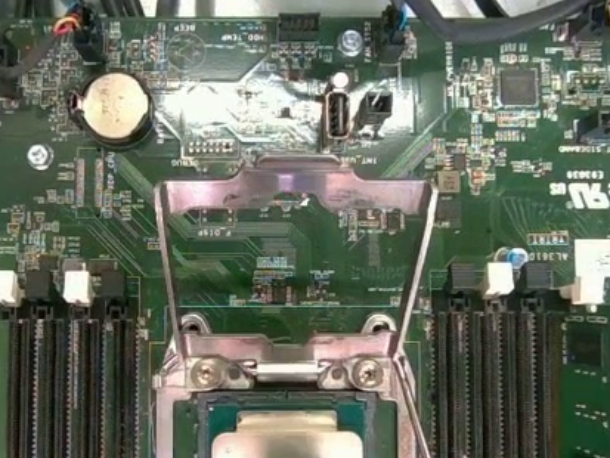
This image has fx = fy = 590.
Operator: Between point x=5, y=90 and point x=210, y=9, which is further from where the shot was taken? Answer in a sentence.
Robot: Point x=210, y=9 is the farther one.
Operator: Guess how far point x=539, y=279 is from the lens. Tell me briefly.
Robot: 164 millimeters.
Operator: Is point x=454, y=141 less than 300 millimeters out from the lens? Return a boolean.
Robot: true
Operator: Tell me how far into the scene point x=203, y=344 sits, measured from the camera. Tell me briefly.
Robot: 169 millimeters.
